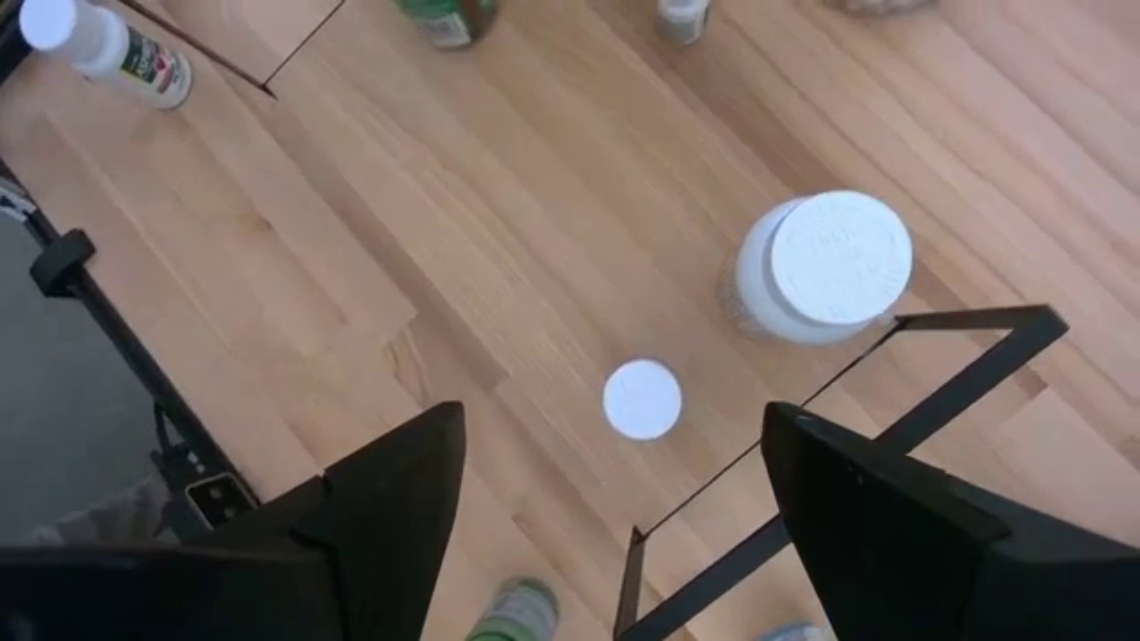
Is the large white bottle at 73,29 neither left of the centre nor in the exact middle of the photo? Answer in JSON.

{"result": "no"}

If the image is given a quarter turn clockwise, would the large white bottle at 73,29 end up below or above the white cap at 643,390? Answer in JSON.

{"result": "above"}

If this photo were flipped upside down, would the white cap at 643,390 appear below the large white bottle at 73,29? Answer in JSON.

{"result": "no"}

